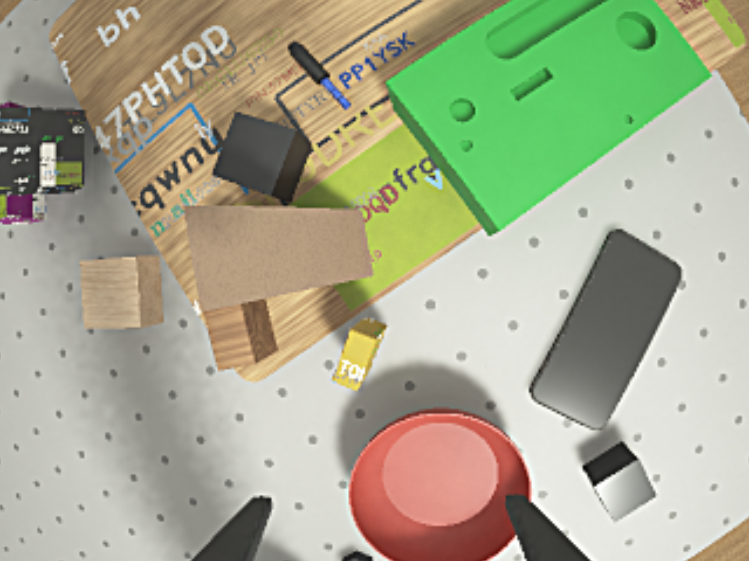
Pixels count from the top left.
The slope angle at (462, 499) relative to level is 0°.
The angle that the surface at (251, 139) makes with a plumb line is 90°.
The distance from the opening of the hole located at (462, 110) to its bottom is 0.8 centimetres.
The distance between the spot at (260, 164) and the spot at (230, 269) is 11.2 centimetres.
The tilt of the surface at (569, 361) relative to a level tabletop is 0°.
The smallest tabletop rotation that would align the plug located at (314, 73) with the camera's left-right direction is 50°.
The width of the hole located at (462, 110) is 1.5 centimetres.
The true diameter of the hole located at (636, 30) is 2.9 centimetres.
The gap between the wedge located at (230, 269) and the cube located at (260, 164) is 1.6 centimetres.
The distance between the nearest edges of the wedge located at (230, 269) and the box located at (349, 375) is 2.8 centimetres.
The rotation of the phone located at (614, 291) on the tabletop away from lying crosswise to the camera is 63°.
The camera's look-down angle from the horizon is 83°.
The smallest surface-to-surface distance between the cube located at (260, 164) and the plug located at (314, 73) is 3.4 centimetres.
